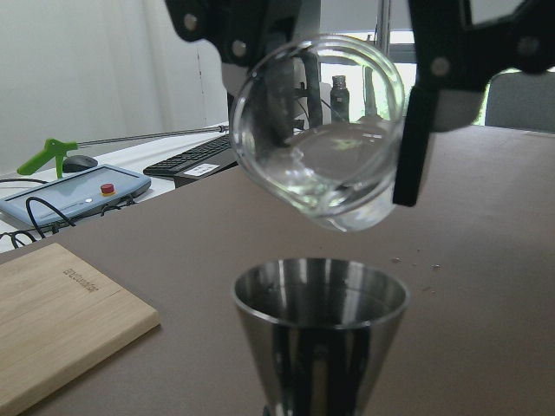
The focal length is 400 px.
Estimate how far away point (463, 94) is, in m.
0.120
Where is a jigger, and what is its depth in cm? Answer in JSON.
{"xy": [321, 318], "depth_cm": 12.6}
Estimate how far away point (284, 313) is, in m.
0.124
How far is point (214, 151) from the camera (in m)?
1.171
